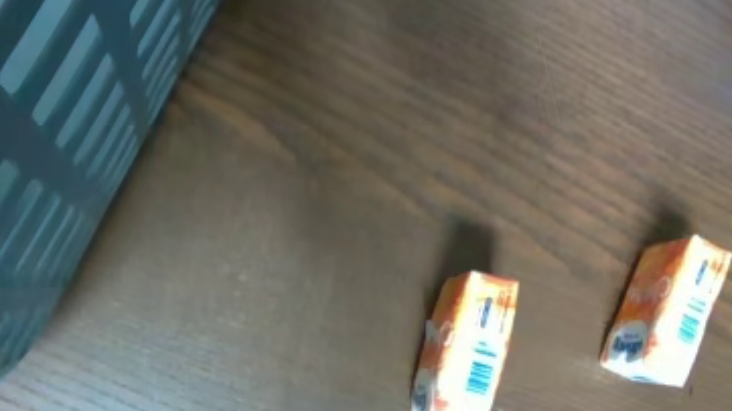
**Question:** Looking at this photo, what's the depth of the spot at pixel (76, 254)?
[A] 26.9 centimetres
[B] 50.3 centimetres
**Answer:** A

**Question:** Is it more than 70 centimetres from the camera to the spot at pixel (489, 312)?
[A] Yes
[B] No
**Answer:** B

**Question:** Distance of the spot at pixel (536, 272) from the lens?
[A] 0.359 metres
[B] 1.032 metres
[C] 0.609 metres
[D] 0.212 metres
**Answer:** A

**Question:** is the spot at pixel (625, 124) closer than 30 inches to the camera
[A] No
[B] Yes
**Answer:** B

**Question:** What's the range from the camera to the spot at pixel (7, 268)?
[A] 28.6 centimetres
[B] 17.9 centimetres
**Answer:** B

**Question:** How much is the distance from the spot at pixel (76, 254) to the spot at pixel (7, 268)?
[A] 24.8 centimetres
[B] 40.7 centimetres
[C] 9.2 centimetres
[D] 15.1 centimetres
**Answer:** C

